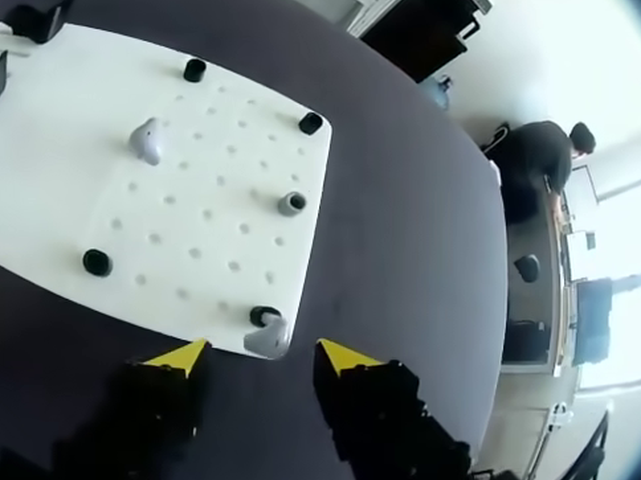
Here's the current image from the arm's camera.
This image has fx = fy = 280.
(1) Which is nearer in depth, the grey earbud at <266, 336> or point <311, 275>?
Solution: The grey earbud at <266, 336>
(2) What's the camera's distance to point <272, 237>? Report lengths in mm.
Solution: Approx. 145 millimeters
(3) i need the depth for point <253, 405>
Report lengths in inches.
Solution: Approx. 4.9 inches
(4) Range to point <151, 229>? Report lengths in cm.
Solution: Approx. 11.0 centimeters
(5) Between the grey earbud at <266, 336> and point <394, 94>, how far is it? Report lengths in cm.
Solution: Approx. 28.3 centimeters
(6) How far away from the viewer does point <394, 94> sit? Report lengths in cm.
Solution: Approx. 27.4 centimeters
